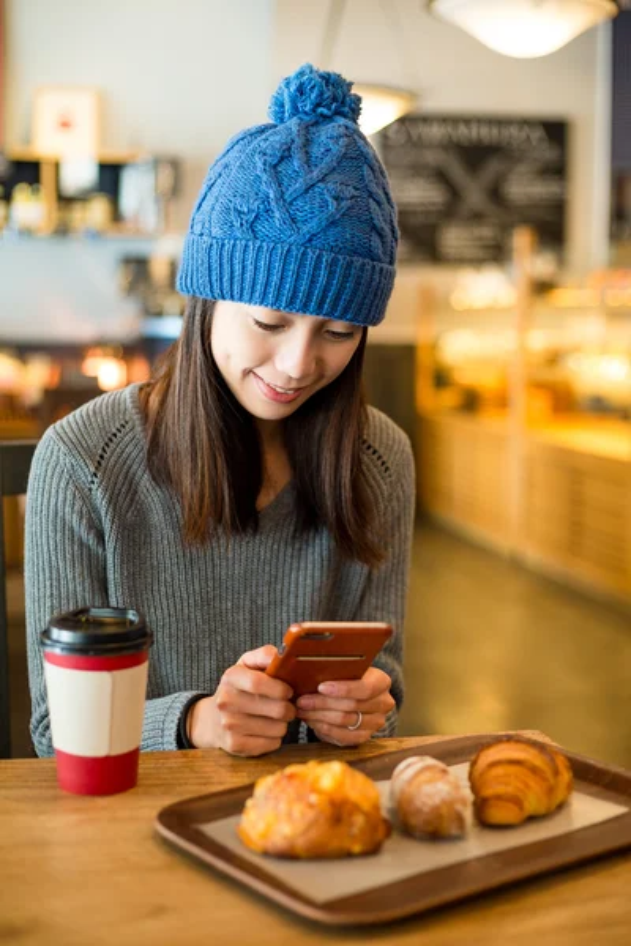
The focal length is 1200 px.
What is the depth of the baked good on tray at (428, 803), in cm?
100.8
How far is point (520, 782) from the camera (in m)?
1.06
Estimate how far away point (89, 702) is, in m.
1.11
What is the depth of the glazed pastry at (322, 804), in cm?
96.5
